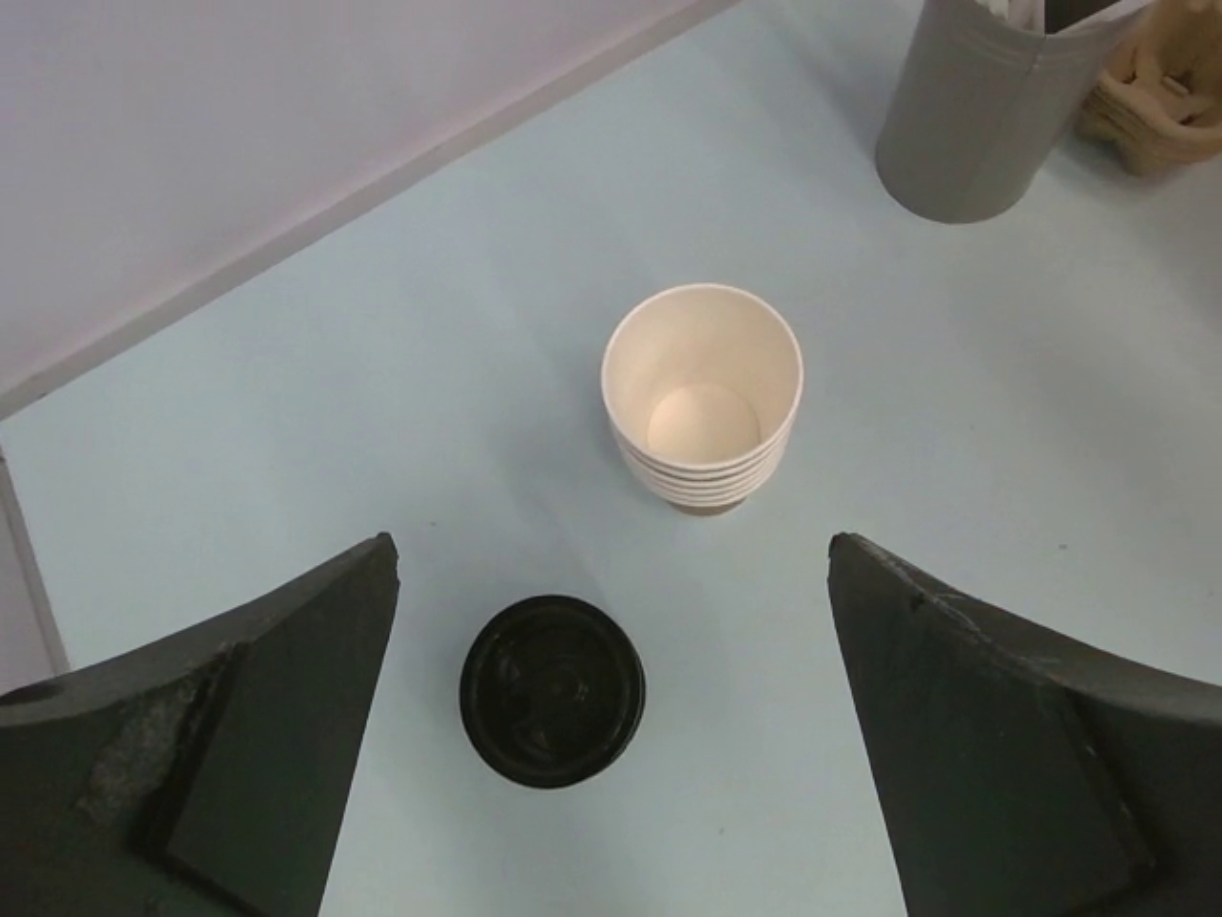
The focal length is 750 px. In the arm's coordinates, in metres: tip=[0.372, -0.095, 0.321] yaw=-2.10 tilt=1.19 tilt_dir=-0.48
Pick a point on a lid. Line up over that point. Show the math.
Lid: at (554, 677)
Going straight down, the gripper lands at: (681, 651)
Gap right in the picture ~ -0.060 m
Gap up in the picture ~ -0.016 m
Picture right, in the arm's axes = (cos(yaw), sin(yaw)) = (cos(-2.10), sin(-2.10)) = (-0.505, -0.863)
Picture up, in the arm's axes = (-sin(yaw), cos(yaw)) = (0.863, -0.505)
Move = gap right * picture right + gap up * picture up = -0.060 * (-0.505, -0.863) + (-0.016) * (0.863, -0.505) = (0.016, 0.060) m
New position = tip + move = (0.372, -0.095) + (0.016, 0.060) = (0.388, -0.035) m
Length of the move = sqrt(0.016**2 + 0.060**2) = 0.062 m
Lined up before the move (within 0.02 m)? 0.062 >= 0.02, so no
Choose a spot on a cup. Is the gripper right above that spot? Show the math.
Cup: at (701, 363)
Going straight down, the gripper lands at: (681, 651)
Gap right in the picture ~ 0.019 m
Gap up in the picture ~ 0.143 m
Picture right, in the arm's axes = (cos(yaw), sin(yaw)) = (cos(-2.10), sin(-2.10)) = (-0.505, -0.863)
Picture up, in the arm's axes = (-sin(yaw), cos(yaw)) = (0.863, -0.505)
Move = gap right * picture right + gap up * picture up = 0.019 * (-0.505, -0.863) + 0.143 * (0.863, -0.505) = (0.114, -0.089) m
New position = tip + move = (0.372, -0.095) + (0.114, -0.089) = (0.486, -0.184) m
Length of the move = sqrt(0.114**2 + (-0.089)**2) = 0.145 m
Lined up (within 0.02 m)? 0.145 >= 0.02, so no
